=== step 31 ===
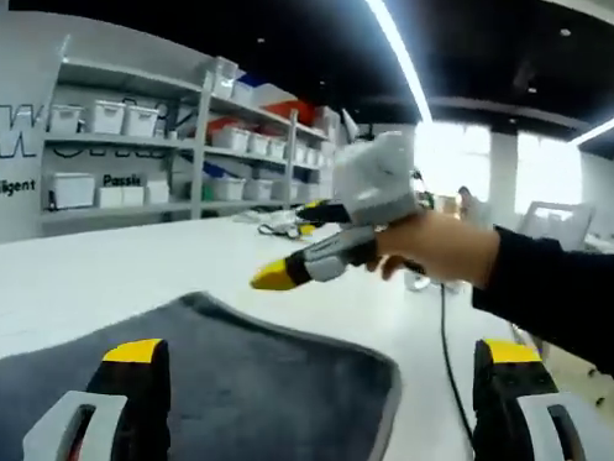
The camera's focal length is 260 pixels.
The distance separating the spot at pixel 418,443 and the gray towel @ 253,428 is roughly one hundred thirty-five millimetres.
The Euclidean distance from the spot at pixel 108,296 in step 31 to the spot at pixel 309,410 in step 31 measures three hundred sixty-six millimetres.
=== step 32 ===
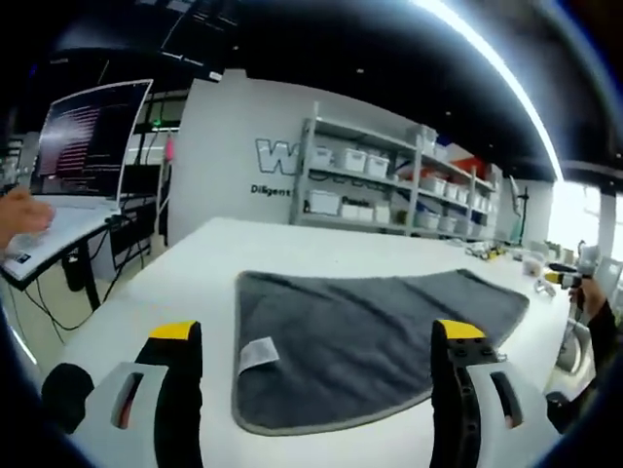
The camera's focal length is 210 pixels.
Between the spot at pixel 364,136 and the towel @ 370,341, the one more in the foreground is the towel @ 370,341.
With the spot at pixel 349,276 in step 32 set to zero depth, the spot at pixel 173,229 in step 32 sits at one thousand eight hundred twenty-nine millimetres.
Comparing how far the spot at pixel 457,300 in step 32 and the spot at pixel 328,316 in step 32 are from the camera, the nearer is the spot at pixel 328,316 in step 32.
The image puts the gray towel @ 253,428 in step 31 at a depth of one hundred sixty-five millimetres.
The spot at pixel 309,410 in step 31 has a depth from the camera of one hundred ninety-two millimetres.
